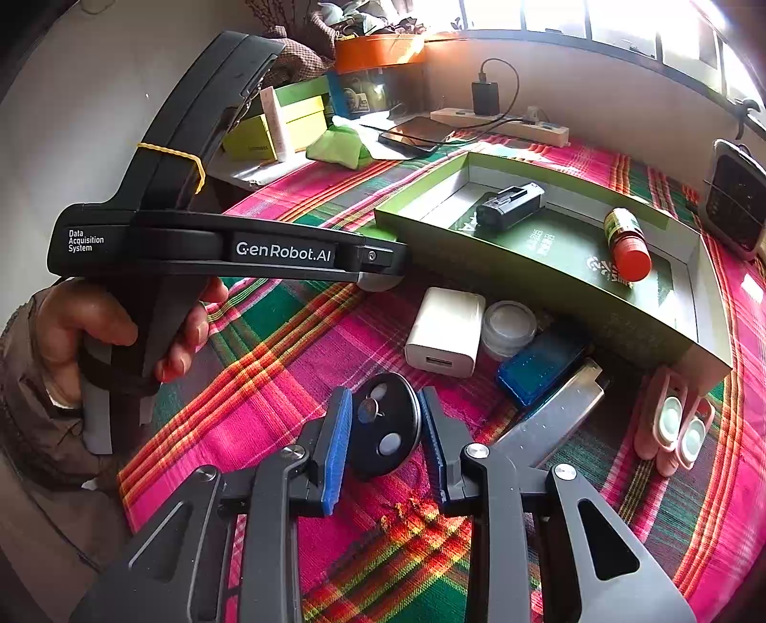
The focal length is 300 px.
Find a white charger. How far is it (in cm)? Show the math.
Position in the image: (443, 342)
Opposite edges: (413, 325), (479, 338)
Apparent size = √((479 - 413)² + (338 - 325)²) = 67 px
True size ≈ 3.1 cm
Depth = focal length × true size / apparent size = 300 × 3.1 / 67 = 13.9 cm
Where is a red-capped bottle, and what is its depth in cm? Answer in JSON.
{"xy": [626, 241], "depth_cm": 14.2}
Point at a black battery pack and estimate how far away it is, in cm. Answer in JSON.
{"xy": [512, 204], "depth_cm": 19.3}
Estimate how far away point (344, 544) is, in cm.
9.5
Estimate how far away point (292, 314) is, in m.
0.186
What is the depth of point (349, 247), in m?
0.106
